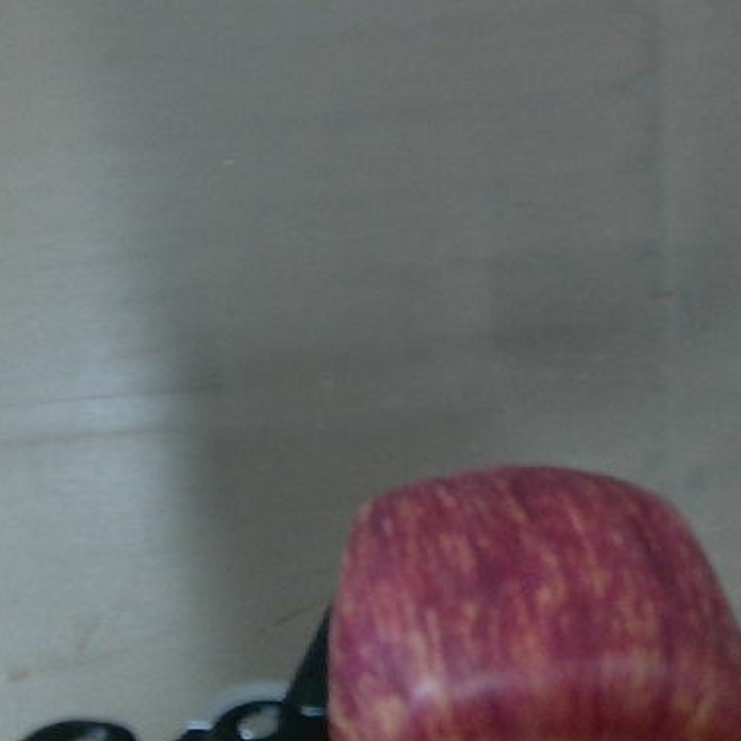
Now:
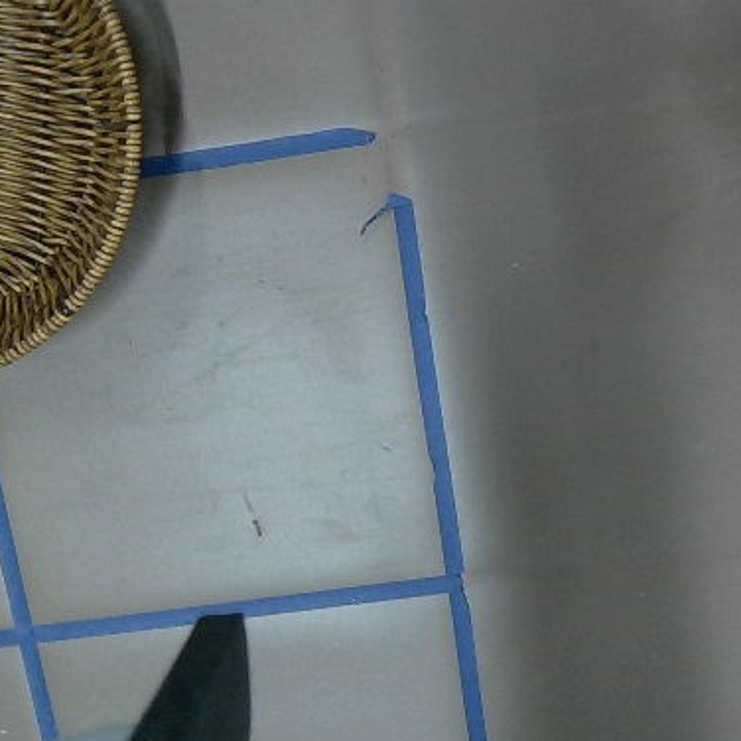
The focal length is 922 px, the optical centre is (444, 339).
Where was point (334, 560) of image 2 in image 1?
out of view
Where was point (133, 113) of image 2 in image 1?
out of view
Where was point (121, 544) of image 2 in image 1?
out of view
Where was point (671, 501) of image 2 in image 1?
out of view
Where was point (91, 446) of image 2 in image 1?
out of view
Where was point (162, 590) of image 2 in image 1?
out of view
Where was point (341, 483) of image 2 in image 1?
out of view
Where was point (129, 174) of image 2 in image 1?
out of view
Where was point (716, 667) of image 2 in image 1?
out of view
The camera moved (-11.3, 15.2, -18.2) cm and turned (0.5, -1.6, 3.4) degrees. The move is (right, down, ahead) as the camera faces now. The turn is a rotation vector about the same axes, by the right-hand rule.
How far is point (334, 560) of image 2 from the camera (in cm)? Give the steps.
In image 1: out of view, so can't triangulate
Depth by eye ≈ 49.7 cm
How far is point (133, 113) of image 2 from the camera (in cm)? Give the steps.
In image 1: out of view, so can't triangulate
Depth by eye ≈ 41.7 cm
